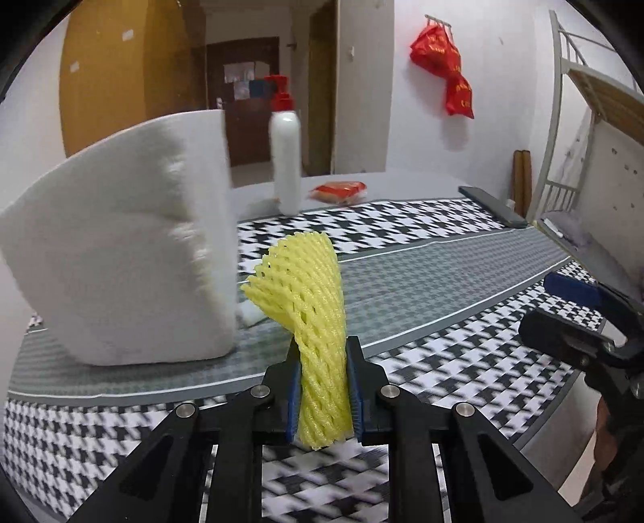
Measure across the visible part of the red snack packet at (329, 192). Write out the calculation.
True span ≈ 8.7 cm
Edge pixels: (310, 193), (365, 192)
Span in pixels = √((365 - 310)² + (193 - 192)²) = 55 px
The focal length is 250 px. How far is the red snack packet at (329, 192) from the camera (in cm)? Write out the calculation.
Distance from the camera = focal length × true span / span in pixels = 250 × 8.7 / 55 = 39.5 cm
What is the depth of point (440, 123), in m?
1.16
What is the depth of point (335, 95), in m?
1.61
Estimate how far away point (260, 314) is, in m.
0.20
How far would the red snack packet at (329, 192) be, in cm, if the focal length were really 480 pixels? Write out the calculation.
Distance from the camera = focal length × true span / span in pixels = 480 × 8.7 / 55 = 75.9 cm
